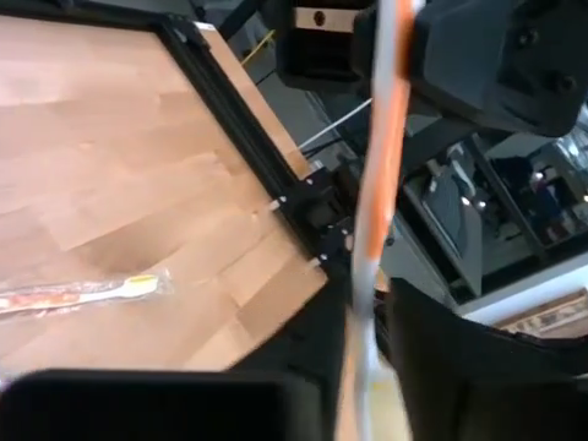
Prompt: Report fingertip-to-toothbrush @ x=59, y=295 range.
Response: The Euclidean distance from the gripper fingertips to the toothbrush @ x=59, y=295 is 0.306 metres.

